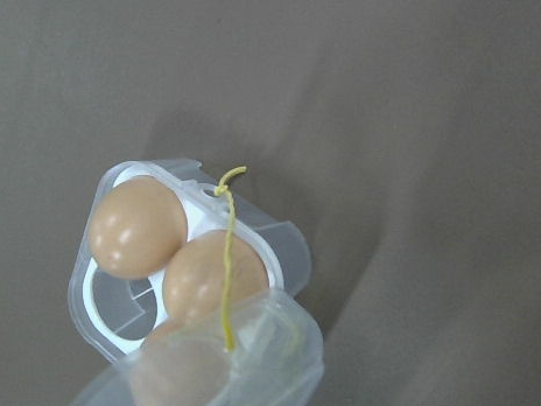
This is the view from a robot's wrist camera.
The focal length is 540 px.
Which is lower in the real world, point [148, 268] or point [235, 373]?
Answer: Point [148, 268]
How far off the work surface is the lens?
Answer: 21.4 centimeters
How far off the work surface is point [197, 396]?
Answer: 11.4 centimeters
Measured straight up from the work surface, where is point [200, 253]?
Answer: 4.7 centimeters
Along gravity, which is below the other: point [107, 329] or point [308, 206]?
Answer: Point [308, 206]
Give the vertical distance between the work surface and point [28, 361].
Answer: 0.0 centimeters
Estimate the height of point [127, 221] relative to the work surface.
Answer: 5.1 centimeters
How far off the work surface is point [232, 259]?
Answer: 4.3 centimeters
